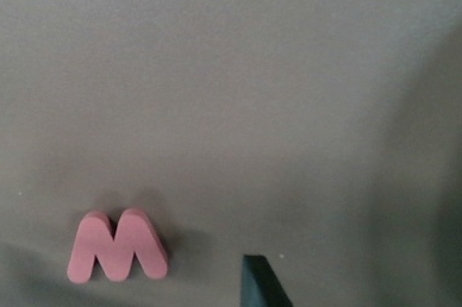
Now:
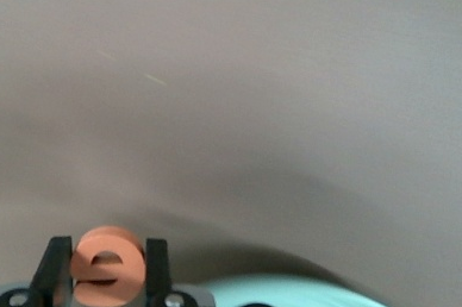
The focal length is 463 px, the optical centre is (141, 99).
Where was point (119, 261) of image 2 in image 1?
moved
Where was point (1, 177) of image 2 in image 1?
out of view
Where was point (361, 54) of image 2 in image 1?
out of view
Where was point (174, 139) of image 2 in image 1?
out of view
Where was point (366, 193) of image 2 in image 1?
out of view
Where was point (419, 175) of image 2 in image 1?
out of view
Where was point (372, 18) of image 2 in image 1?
out of view
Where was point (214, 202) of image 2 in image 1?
out of view
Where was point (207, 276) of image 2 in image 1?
out of view
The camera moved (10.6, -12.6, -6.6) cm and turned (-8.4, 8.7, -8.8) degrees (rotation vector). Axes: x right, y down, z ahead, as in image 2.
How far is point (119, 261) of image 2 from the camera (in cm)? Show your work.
In image 1: it moved, so can't triangulate
Depth ≈ 14.9 cm
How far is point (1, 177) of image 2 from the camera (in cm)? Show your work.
In image 1: out of view, so can't triangulate
Depth ≈ 21.4 cm
